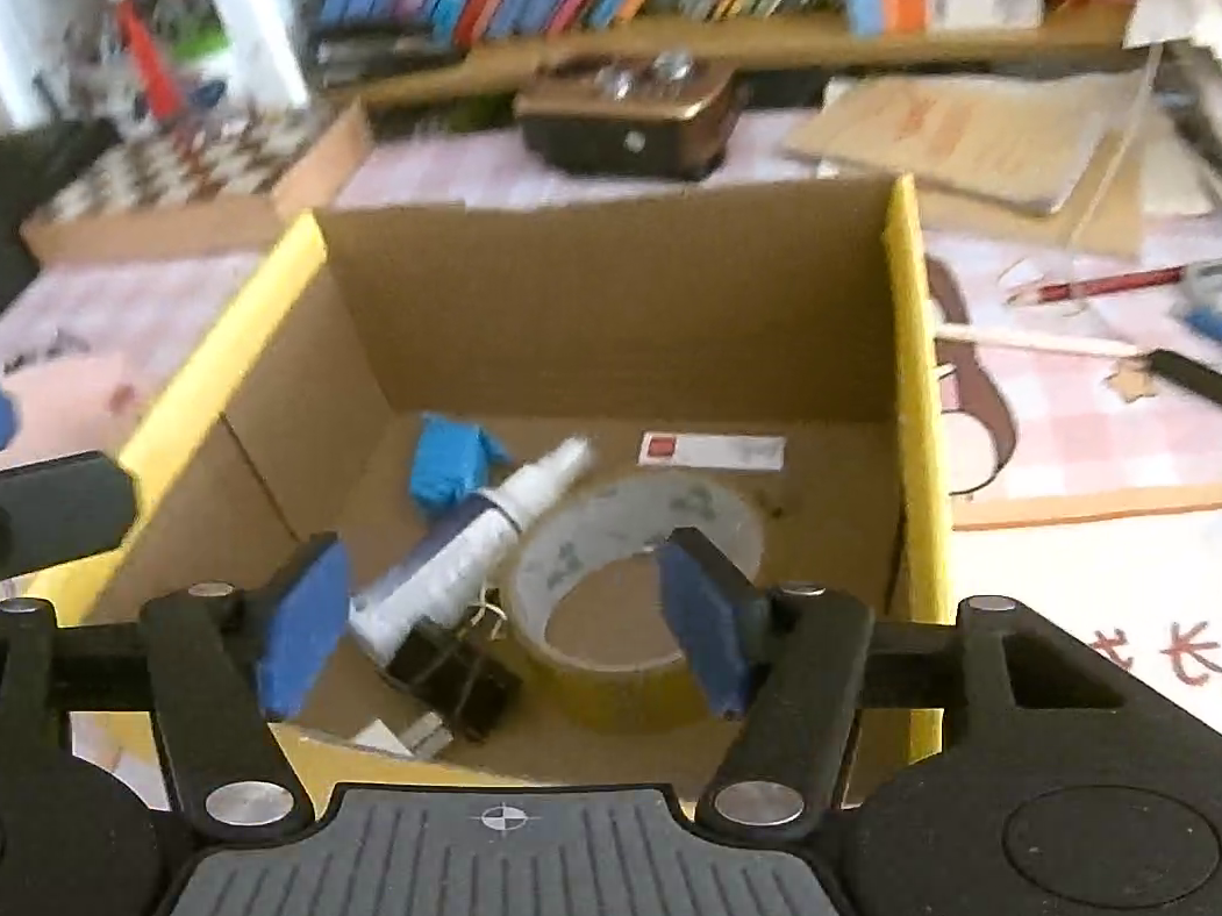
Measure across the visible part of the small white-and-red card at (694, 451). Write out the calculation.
True size: about 5.4 cm
Opposite edges: (640, 449), (784, 455)
Apparent size = sqrt((784 - 640)^2 + (455 - 449)^2) = 144 px
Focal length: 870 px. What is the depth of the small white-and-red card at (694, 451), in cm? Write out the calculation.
Distance from the camera = focal length * true size / apparent size = 870 * 5.4 / 144 = 32.6 cm
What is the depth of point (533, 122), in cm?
55.5
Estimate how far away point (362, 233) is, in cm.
35.0
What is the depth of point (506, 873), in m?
0.048
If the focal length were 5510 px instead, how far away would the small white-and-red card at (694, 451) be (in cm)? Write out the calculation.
Distance from the camera = focal length * true size / apparent size = 5510 * 5.4 / 144 = 206.6 cm
